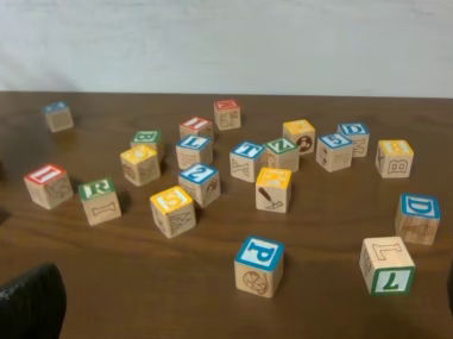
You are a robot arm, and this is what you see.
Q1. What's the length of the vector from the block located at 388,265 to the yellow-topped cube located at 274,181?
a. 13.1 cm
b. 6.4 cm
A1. a

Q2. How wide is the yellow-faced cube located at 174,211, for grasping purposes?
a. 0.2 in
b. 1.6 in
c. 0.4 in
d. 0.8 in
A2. b

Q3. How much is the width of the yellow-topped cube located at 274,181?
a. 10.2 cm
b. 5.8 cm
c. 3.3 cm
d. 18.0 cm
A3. c

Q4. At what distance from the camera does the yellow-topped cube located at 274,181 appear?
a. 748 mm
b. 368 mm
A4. b

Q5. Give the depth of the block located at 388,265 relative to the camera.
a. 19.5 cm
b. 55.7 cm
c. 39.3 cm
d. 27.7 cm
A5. d

